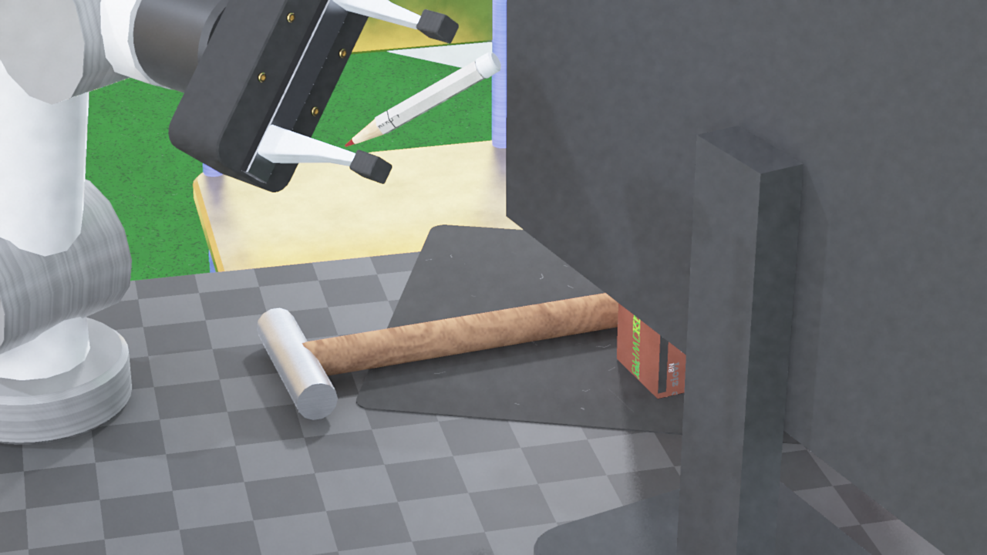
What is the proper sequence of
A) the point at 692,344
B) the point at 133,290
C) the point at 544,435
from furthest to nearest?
the point at 133,290
the point at 544,435
the point at 692,344

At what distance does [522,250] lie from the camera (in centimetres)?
153.9

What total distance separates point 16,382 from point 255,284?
24.5 centimetres

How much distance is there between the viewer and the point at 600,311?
1408 millimetres

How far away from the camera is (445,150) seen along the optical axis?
2.671 m

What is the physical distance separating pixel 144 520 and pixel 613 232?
1.073ft

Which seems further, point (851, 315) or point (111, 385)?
point (111, 385)

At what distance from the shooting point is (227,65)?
104.2 cm

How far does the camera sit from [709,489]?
1082 millimetres

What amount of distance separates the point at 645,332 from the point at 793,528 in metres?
0.201

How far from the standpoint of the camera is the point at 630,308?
117.2cm

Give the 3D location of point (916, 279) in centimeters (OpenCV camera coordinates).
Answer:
(19.2, 0.1, 92.8)

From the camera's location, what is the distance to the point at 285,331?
1.367m

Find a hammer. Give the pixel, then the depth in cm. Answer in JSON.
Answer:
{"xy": [415, 343], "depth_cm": 136.8}

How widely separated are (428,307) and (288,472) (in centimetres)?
23.3

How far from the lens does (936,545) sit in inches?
37.74

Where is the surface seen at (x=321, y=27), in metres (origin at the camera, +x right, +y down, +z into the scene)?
(-0.088, -0.128, 1.048)

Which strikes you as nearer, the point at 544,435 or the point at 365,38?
the point at 544,435
